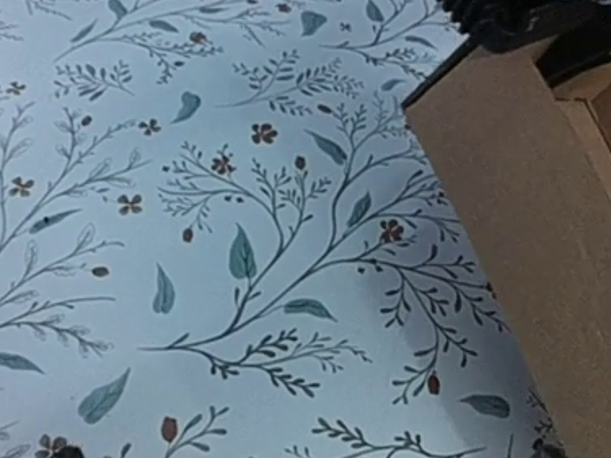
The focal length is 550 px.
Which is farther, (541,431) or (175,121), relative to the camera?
(175,121)

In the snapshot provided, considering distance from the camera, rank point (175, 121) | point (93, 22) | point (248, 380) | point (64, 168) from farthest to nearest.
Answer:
point (93, 22) → point (175, 121) → point (64, 168) → point (248, 380)

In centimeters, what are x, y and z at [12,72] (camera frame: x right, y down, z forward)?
(-18.8, -9.8, 31.2)

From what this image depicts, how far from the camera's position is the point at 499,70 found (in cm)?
18.6

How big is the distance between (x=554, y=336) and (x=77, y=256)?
0.222m

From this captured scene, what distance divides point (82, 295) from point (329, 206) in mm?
145

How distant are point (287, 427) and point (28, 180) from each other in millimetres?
188

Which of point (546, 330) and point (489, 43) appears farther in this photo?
point (546, 330)

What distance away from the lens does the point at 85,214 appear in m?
0.277

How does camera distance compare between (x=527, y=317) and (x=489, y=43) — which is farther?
(x=527, y=317)

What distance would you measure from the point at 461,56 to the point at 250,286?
0.152 meters

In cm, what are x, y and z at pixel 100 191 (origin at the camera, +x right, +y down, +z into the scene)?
(-11.1, -1.9, 28.6)

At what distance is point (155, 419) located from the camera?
23.5 cm

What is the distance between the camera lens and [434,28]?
433 mm

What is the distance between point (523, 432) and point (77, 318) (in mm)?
236

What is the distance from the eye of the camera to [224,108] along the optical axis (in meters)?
0.335

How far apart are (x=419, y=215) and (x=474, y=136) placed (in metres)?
0.129

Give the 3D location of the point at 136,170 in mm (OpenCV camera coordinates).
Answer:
(-94, -32, 298)

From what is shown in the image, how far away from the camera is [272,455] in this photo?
0.239 m

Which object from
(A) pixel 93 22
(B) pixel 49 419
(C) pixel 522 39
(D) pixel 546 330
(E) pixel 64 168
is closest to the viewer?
(C) pixel 522 39

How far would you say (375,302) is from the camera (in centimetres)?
29.1

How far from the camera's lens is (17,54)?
32.0cm

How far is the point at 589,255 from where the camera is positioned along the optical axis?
0.174 metres
